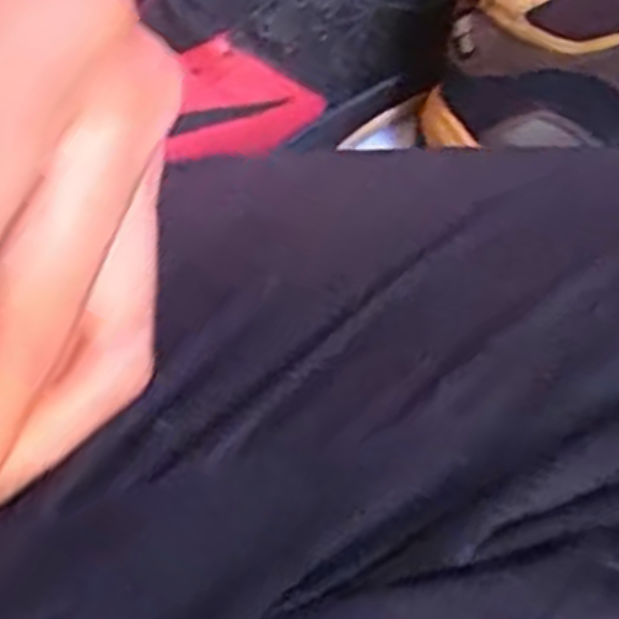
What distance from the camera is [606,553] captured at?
0.796 feet

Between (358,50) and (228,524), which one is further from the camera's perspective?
(358,50)

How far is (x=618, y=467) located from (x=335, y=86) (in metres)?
0.31

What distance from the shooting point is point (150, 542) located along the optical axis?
0.874 feet

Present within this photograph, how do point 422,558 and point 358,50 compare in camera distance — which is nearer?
point 422,558

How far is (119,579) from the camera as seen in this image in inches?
10.50

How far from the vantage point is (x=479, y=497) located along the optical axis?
250mm

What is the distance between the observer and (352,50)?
19.88 inches

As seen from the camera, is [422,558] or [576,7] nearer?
[422,558]

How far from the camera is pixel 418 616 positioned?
0.819 ft

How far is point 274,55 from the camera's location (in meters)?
0.50

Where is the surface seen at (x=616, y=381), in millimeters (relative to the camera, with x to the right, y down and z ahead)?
(68, 16, 243)

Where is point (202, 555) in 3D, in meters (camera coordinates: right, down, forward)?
(-0.024, 0.056, 0.264)

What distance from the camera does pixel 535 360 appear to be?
25.1 cm

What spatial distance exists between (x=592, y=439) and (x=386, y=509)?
4.9cm

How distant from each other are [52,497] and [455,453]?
96 millimetres

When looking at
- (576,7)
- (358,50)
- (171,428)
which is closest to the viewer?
(171,428)

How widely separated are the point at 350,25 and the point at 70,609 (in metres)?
0.31

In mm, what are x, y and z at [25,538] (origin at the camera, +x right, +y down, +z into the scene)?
(-66, 53, 270)

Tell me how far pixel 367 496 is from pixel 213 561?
0.127ft

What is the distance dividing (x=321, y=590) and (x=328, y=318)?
2.43 inches

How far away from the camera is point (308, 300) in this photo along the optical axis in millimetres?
268

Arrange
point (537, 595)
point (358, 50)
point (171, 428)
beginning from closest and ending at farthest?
point (537, 595) < point (171, 428) < point (358, 50)
